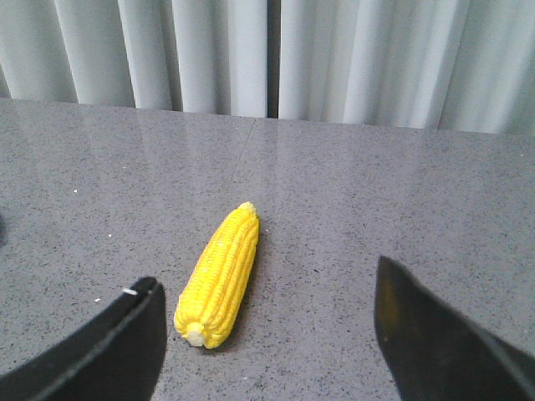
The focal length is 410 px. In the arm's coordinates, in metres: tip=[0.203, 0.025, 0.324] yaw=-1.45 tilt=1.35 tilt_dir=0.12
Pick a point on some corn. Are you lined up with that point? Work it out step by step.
Corn: at (219, 276)
Where the gripper would land if lowered vertically: below the image
Gap right in the image ≈ -0.048 m
Gap up in the image ≈ 0.174 m
Image right, in the arm's axes = (cos(yaw), sin(yaw)) = (cos(-1.45), sin(-1.45)) = (0.121, -0.993)
Image up, in the arm's axes = (-sin(yaw), cos(yaw)) = (0.993, 0.121)
Move = gap right × image right + gap up × image up = -0.048 × (0.121, -0.993) + 0.174 × (0.993, 0.121) = (0.167, 0.069) m
Target = tip + move = (0.203, 0.025) + (0.167, 0.069) = (0.370, 0.094) m
Length of the move = √(0.167² + 0.069²) = 0.181 m
Lined up (within 0.02 m)? 0.181 ≥ 0.02, so no
